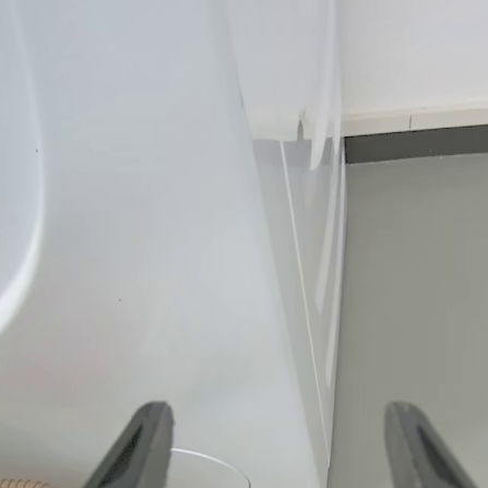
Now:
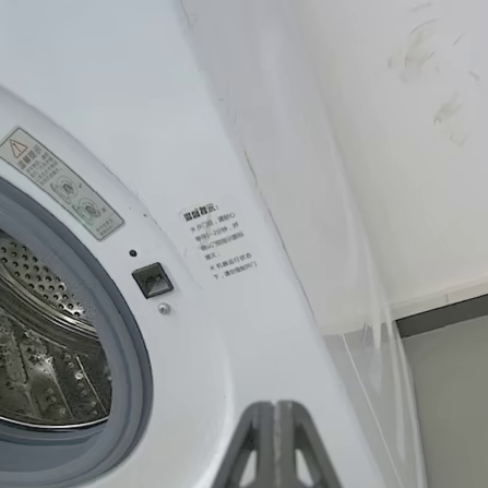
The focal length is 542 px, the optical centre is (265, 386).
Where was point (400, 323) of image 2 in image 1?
[348, 143]
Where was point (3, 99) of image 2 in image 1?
out of view
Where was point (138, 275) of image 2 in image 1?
out of view
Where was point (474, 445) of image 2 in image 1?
[402, 309]
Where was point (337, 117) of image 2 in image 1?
out of view
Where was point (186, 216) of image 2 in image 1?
out of view
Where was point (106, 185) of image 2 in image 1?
out of view
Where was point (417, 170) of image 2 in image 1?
out of view
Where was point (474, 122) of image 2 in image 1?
out of view
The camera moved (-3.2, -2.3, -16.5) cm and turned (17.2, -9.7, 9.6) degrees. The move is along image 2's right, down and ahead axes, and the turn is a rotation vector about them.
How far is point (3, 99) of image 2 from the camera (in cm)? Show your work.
Match in image 1: out of view, so can't triangulate
Depth by eye ≈ 30.6 cm
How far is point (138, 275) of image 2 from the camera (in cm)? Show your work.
Match in image 1: out of view, so can't triangulate
Depth by eye ≈ 37.0 cm
